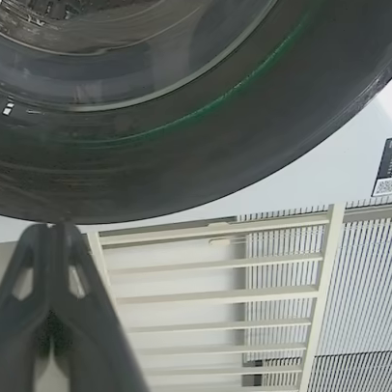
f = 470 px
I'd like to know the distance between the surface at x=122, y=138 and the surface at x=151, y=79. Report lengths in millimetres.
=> About 55 mm, straight-line.
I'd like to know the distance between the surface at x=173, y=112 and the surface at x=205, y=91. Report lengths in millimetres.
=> About 31 mm, straight-line.
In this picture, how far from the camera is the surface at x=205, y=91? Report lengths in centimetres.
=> Estimated at 38.6 cm.
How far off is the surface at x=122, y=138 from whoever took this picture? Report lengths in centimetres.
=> 39.9 cm.
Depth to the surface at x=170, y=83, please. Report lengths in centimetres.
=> It's roughly 39.2 cm from the lens.
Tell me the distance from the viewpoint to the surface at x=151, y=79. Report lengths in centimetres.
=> About 39.3 cm.
